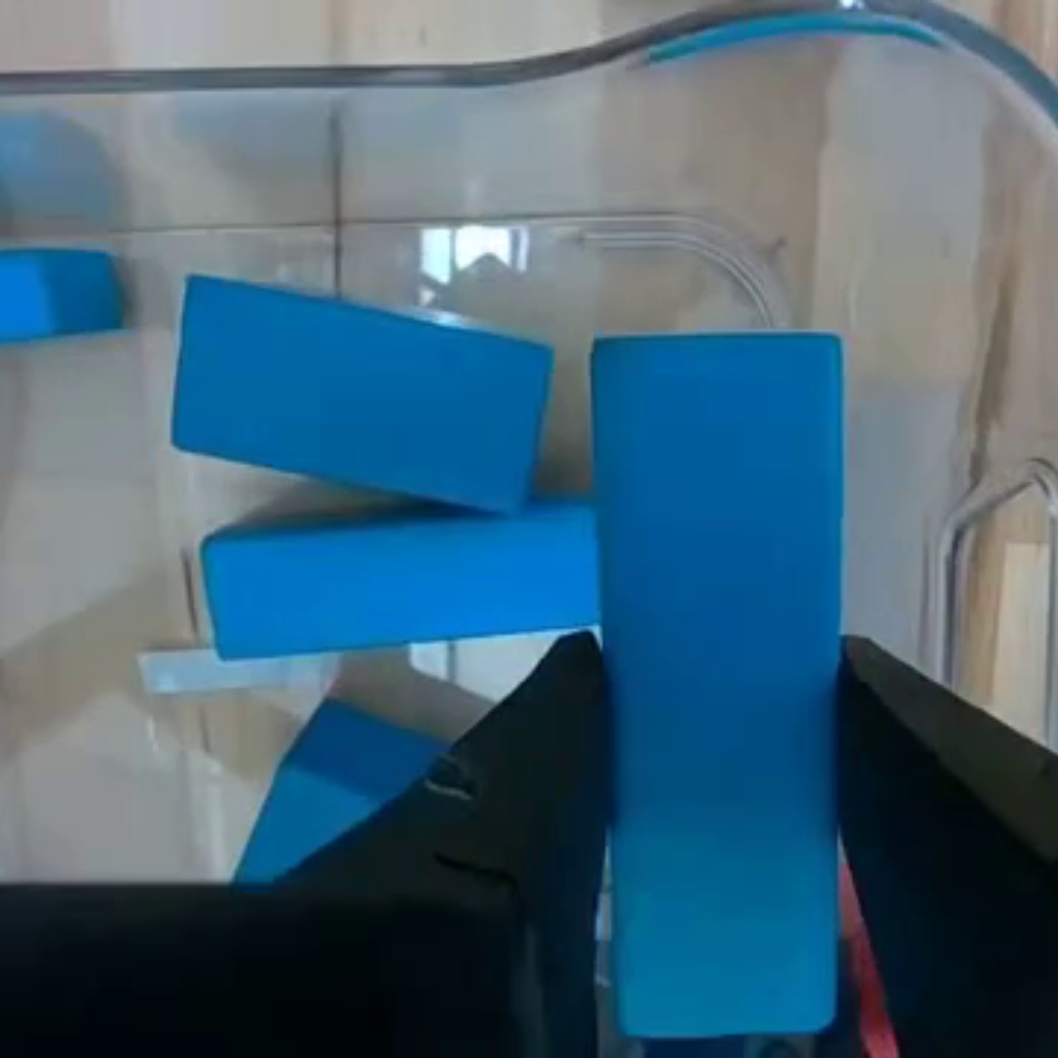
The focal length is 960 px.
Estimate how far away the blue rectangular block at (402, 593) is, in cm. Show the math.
Actual size ≈ 2.5 cm
Edge pixels: (395, 517), (407, 643)
Apparent size = √((407 − 395)² + (643 − 517)²) = 127 px
Distance from the camera = focal length × actual size ÷ apparent size = 960 × 2.5 ÷ 127 = 18.9 cm
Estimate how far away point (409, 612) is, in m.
0.179
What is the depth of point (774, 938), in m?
0.097
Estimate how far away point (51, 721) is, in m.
0.204
